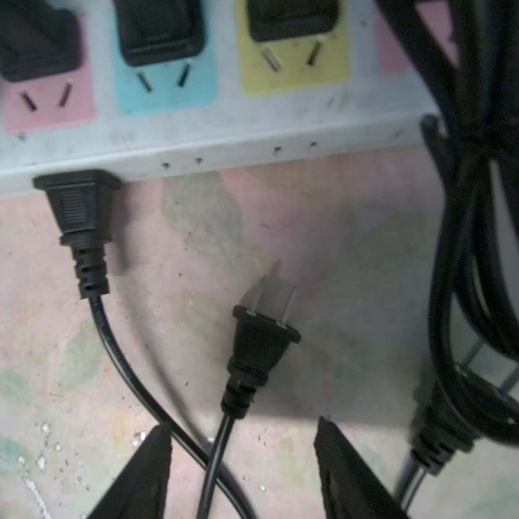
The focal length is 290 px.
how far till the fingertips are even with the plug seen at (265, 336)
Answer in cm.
Approx. 2.7 cm
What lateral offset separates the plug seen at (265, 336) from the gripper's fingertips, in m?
0.011 m right
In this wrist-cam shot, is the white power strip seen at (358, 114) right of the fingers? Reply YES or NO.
YES
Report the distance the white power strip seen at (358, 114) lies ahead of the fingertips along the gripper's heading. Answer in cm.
Approx. 3.8 cm
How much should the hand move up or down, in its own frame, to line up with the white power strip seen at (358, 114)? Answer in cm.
8.7 cm up
